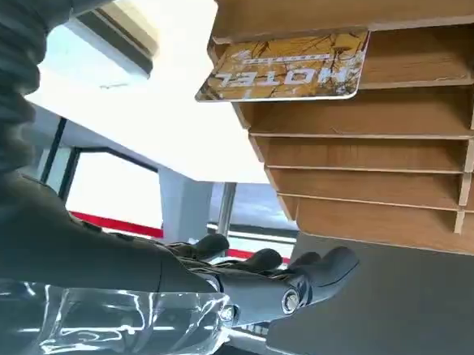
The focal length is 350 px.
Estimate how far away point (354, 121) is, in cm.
16.1
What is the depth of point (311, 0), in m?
0.13
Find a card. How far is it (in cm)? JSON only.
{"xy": [288, 66], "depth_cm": 11.8}
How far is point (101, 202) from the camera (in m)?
3.31
